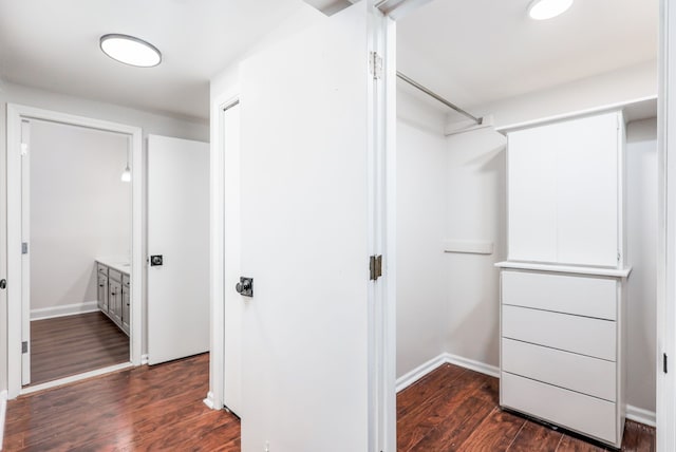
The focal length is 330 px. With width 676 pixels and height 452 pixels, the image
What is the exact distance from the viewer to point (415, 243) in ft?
9.11

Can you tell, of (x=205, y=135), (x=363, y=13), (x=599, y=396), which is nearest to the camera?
(x=363, y=13)

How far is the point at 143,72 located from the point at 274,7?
1.23 meters

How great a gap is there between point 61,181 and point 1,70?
9.14 ft

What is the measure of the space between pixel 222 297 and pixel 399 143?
178 centimetres

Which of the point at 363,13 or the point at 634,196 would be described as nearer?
the point at 363,13

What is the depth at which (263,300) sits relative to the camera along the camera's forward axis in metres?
1.50

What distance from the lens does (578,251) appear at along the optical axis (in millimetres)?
2041

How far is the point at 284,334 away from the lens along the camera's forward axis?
1393 mm

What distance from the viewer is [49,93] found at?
2.60m

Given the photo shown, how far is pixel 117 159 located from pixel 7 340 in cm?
328

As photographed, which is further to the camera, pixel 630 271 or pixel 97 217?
pixel 97 217

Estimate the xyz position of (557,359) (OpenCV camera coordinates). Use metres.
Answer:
(1.38, 0.84, 2.05)

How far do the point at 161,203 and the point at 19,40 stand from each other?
4.89 ft

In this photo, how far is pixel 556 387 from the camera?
6.77 ft

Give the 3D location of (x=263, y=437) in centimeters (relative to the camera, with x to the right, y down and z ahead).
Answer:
(-35, 98, 152)

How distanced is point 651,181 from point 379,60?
84.4 inches

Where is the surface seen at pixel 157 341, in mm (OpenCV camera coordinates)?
(-1686, 1083, 3057)

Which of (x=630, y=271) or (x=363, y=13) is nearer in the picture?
(x=363, y=13)

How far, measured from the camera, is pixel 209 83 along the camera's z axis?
2553 mm

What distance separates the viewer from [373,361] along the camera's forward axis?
1128mm

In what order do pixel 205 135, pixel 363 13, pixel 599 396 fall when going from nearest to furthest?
pixel 363 13, pixel 599 396, pixel 205 135

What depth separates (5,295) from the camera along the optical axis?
2.41 m
